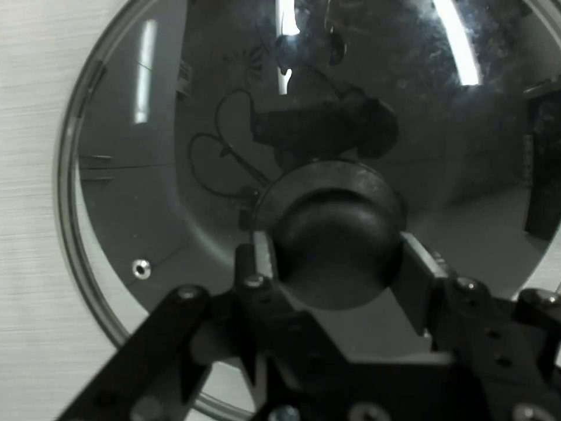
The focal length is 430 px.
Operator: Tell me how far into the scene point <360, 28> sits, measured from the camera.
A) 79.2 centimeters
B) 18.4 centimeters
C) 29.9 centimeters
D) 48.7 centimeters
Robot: B
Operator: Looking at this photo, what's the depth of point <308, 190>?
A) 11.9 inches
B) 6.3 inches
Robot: B
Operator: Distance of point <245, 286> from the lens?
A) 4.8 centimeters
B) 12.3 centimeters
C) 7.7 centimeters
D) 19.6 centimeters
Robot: B
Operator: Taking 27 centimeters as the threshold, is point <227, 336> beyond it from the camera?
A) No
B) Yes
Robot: A
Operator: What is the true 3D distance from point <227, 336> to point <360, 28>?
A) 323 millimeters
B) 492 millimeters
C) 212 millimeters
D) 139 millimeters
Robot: D
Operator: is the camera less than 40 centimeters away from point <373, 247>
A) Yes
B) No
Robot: A
